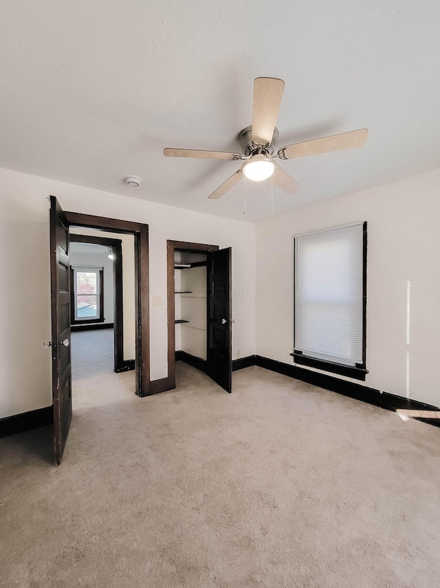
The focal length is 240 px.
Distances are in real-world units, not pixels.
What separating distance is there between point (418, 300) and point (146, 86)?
10.2 feet

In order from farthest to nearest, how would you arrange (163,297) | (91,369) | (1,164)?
(91,369), (163,297), (1,164)

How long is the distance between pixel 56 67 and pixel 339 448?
3.30 meters

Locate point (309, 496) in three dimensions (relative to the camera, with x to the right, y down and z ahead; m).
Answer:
(0.61, 1.38, 1.64)

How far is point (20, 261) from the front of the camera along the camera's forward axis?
7.97ft

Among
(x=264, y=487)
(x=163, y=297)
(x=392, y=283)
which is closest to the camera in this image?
(x=264, y=487)

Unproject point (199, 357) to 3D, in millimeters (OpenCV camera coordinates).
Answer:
(-370, 1159, 4406)

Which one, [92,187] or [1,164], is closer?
[1,164]

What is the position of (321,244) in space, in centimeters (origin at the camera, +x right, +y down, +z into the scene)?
(143, -69, 341)

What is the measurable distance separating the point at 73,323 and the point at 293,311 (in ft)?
24.0

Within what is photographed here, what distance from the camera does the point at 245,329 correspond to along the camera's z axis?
14.1 feet

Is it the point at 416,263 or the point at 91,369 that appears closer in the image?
the point at 416,263

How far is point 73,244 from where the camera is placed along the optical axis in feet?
22.7

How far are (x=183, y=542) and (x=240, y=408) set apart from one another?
1.56 meters

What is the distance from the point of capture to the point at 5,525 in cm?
144

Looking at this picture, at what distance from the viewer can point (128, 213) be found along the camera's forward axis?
3.08 meters

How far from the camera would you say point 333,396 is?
315 cm

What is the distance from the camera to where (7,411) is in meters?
2.38

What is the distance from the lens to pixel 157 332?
131 inches

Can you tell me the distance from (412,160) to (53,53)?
2.81 m

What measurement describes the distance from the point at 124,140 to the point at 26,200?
1.35m

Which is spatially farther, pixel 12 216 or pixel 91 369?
pixel 91 369

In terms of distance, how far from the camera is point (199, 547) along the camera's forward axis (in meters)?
1.32
